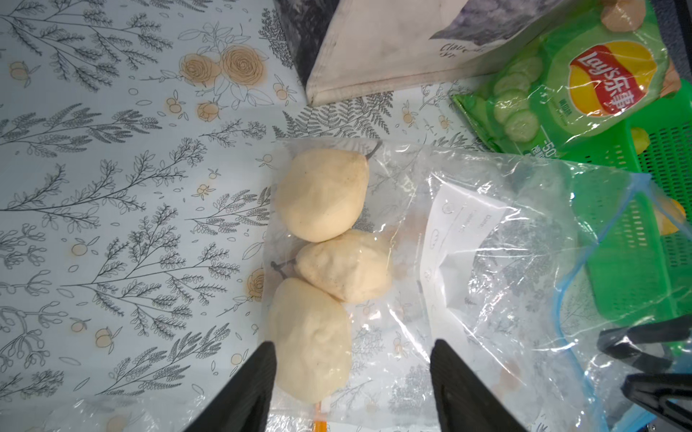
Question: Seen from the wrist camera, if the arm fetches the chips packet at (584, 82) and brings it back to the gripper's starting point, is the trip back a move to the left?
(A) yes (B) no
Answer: A

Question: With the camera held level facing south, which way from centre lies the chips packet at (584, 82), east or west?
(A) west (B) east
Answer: A

